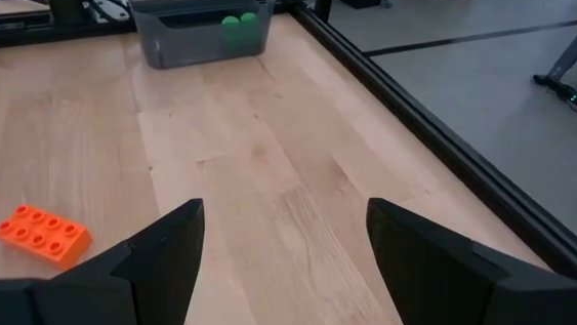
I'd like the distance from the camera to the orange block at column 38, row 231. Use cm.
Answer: 25.5 centimetres
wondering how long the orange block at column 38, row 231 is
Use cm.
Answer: 6.3 centimetres
